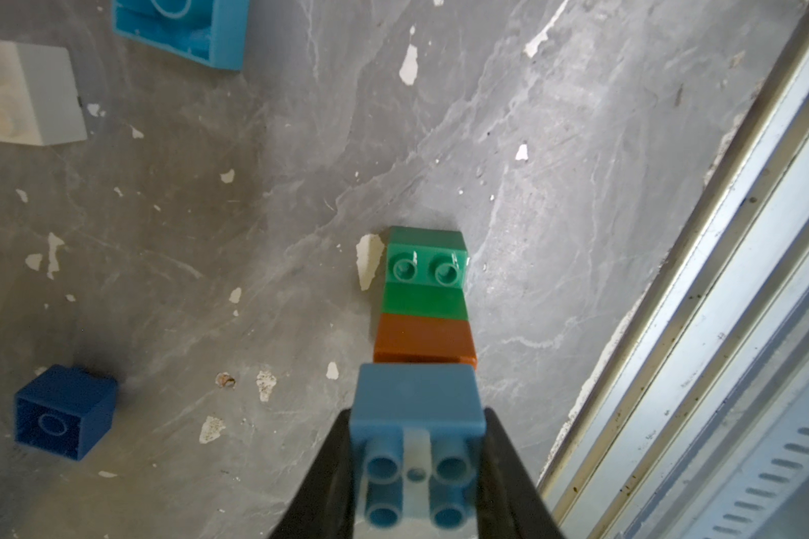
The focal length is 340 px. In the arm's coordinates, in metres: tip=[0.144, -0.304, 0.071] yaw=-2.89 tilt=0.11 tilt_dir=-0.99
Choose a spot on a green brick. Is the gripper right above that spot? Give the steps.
Green brick: at (427, 254)
Where the gripper would land: (408, 429)
Error right in the picture ≈ 0.006 m
Error up in the picture ≈ 0.028 m
Picture right, in the arm's axes = (cos(yaw), sin(yaw)) = (cos(-2.89), sin(-2.89)) = (-0.969, -0.249)
Picture up, in the arm's axes = (-sin(yaw), cos(yaw)) = (0.249, -0.969)
Move = error right · picture right + error up · picture up = 0.006 · (-0.969, -0.249) + 0.028 · (0.249, -0.969) = (0.001, -0.029) m
New position = tip + move = (0.144, -0.304) + (0.001, -0.029) = (0.145, -0.333) m
Distance to move = √(0.001² + (-0.029)²) = 0.029 m
Lined up (within 0.02 m)? 0.029 ≥ 0.02, so no
